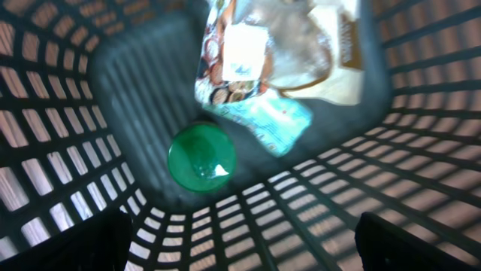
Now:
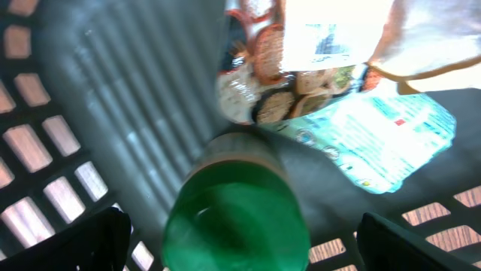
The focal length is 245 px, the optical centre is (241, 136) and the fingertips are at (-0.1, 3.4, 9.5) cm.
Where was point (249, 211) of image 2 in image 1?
[209, 140]
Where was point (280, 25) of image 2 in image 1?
[221, 61]
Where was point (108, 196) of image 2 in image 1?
[121, 157]
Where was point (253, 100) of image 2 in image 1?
[210, 92]
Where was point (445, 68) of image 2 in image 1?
[300, 87]
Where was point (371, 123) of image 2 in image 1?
[269, 112]
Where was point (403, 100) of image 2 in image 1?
[283, 101]
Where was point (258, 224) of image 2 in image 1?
[213, 147]
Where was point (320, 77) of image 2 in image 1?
[238, 84]
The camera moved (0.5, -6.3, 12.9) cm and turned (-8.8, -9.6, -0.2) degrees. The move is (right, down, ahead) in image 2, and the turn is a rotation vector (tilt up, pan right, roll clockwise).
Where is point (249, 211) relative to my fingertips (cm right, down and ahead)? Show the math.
Same point in image 1: (209, 140)
Lens distortion: small
Without the rotation = (209, 140) rotated by (8.8, 9.6, 0.2) degrees = (250, 102)
Shift in y = 102 − 211 = -109 px
Pixels from centre = 102 − 136 = -34 px
Depth = (focal length × move down − pixels from centre × move ahead) ÷ shift = (245 × (-6.3) − (-34) × 12.9) ÷ (-109) = (-1543.5 − (-438.6)) ÷ (-109) = -1104.9 ÷ (-109) = 10.1 cm
Right of the camera = (x − centre x) × depth ÷ focal length = (249 − 241) × 10.1 ÷ 245 = 0.3 cm
Down from the camera = (y − centre y) × depth ÷ focal length = (211 − 136) × 10.1 ÷ 245 = 3.1 cm
Offset = (right, down, depth) − fingertips = (0.3, 3.1, 10.1) − (-0.1, 3.4, 9.5) = (0.4, -0.3, 0.6) cm
Between the fingers? maybe
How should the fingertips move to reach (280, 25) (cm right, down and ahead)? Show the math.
Same point in image 1: (221, 61)
Lens distortion: small, but the parallax is too slight for a reliable depth
Depth by eye ≈ 8.8 cm
Right of the camera = (x − centre x) × depth ÷ focal length = (280 − 241) × 8.8 ÷ 245 = 1.4 cm
Down from the camera = (y − centre y) × depth ÷ focal length = (25 − 136) × 8.8 ÷ 245 = -4.0 cm
Offset = (right, down, depth) − fingertips = (1.4, -4.0, 8.8) − (-0.1, 3.4, 9.5) = (1.5, -7.4, -0.7) cm
Between the fingers? no
